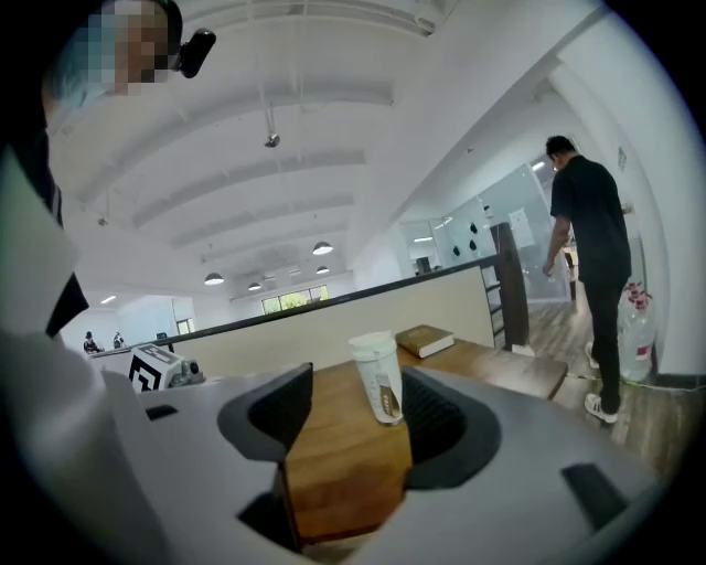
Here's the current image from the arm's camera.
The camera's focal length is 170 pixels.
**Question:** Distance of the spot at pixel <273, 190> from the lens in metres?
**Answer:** 3.17 metres.

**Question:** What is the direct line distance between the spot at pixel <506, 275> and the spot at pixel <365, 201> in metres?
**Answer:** Estimated: 3.41 metres.

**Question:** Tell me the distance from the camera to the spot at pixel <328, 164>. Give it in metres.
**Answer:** I'd estimate 2.85 metres.

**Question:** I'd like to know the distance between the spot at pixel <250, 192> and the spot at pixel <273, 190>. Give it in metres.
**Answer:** Approximately 0.48 metres.

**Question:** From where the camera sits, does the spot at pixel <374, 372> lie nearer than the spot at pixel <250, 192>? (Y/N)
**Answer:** Y

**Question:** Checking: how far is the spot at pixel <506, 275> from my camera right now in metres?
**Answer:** I'd estimate 1.13 metres.

